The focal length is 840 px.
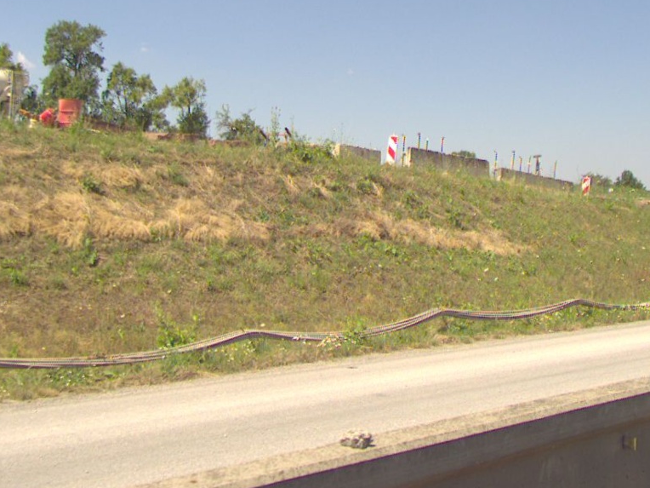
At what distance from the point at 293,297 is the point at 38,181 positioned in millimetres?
5186

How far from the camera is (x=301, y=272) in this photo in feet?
52.1

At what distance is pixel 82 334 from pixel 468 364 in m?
5.22

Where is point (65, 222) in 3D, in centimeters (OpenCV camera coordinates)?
(-445, -36, 1426)

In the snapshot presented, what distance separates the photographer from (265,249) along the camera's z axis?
16.4m

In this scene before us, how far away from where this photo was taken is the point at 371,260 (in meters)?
17.5

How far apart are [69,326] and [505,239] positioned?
14.0 metres

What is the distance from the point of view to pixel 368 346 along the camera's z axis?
11.4 metres

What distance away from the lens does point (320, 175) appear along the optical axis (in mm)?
20872

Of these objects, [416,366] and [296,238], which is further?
[296,238]

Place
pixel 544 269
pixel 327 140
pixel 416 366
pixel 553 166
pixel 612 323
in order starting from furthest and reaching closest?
pixel 553 166
pixel 327 140
pixel 544 269
pixel 612 323
pixel 416 366

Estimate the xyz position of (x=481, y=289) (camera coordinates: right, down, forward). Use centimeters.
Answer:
(329, 91, 1792)

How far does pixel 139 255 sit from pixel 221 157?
19.0 feet

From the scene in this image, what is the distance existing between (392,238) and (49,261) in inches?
339

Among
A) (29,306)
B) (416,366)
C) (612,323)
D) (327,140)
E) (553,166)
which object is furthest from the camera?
(553,166)

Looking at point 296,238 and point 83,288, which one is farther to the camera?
point 296,238

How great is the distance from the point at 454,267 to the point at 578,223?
9.86 m

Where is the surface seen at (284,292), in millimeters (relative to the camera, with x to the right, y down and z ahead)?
(-732, 826, 15018)

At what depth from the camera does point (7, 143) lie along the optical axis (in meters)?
16.3

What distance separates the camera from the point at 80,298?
40.9 feet

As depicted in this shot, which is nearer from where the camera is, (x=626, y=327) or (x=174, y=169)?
(x=626, y=327)

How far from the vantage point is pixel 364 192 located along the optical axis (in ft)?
70.1

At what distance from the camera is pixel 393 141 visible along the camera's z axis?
26990mm
